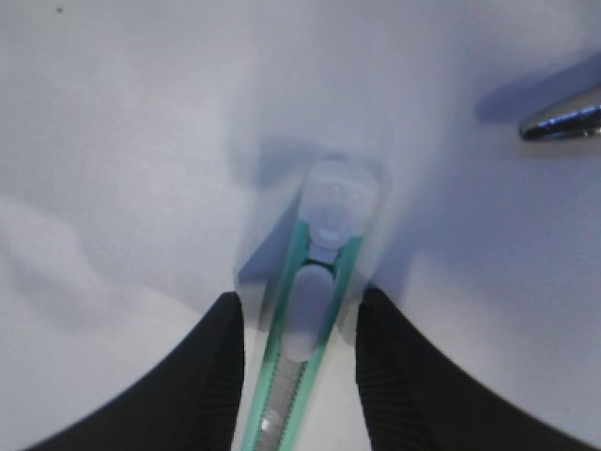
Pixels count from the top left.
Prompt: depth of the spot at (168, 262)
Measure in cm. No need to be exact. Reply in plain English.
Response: The spot at (168, 262) sits 13 centimetres from the camera.

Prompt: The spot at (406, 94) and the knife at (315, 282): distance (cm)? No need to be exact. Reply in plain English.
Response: The spot at (406, 94) and the knife at (315, 282) are 5 centimetres apart.

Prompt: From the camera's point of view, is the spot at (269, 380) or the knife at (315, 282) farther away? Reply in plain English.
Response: Of the two, the knife at (315, 282) and the spot at (269, 380), the farther is the spot at (269, 380).

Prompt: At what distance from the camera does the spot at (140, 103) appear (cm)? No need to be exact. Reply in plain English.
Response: Relative to the camera, the spot at (140, 103) sits at a depth of 11 centimetres.

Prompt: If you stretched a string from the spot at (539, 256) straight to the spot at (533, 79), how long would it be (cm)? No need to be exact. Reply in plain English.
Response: As the crow flies, the spot at (539, 256) to the spot at (533, 79) is 4 centimetres.

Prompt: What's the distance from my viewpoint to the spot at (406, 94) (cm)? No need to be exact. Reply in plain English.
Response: The spot at (406, 94) sits 10 centimetres from the camera.

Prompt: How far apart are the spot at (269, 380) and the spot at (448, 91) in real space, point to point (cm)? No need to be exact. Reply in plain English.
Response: The distance from the spot at (269, 380) to the spot at (448, 91) is 9 centimetres.

